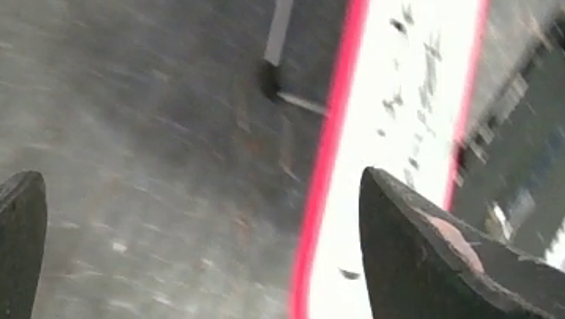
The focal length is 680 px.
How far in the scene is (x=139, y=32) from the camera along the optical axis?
40.4 centimetres

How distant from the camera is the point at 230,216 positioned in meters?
0.44

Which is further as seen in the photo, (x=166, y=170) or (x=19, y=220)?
(x=166, y=170)

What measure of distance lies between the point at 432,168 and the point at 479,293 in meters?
0.32

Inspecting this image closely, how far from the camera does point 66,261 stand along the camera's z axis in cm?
38.5

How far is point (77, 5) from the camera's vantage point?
0.38 meters

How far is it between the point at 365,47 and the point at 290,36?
23.3cm

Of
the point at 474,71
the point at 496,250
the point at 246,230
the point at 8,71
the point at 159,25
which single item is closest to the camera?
the point at 496,250

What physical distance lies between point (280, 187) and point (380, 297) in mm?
323

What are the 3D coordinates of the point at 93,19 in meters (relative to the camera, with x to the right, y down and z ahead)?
(-0.112, -0.083, 0.389)

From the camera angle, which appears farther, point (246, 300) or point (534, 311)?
point (246, 300)

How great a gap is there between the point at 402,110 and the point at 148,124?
0.561ft

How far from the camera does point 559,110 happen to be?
0.59 meters

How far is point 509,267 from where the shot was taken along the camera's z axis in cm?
9.6

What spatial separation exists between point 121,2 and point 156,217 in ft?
0.43

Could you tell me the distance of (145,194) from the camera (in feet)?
1.34

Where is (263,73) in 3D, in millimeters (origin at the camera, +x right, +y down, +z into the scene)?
(-14, -57, 447)

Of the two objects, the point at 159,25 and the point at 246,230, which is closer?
the point at 159,25

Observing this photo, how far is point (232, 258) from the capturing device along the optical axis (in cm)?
43.9

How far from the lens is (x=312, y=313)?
0.22 metres

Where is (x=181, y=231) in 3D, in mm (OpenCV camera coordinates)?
(-63, 44, 421)

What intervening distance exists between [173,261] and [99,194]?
0.06m

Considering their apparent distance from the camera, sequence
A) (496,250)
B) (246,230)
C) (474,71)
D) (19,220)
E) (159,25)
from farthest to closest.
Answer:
(474,71)
(246,230)
(159,25)
(19,220)
(496,250)
